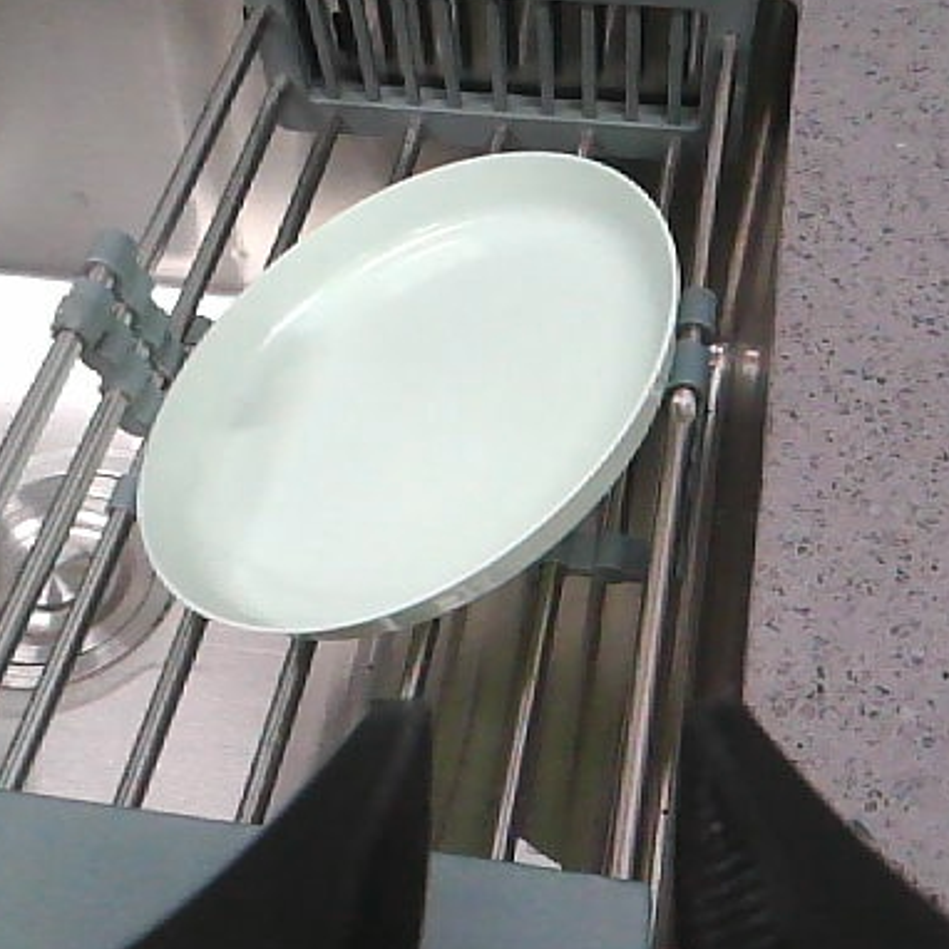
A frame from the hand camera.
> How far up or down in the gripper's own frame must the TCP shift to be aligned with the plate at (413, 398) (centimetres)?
4.4 centimeters down
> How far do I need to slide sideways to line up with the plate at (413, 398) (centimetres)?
4.2 centimeters left
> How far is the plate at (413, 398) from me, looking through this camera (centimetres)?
38.3 centimeters
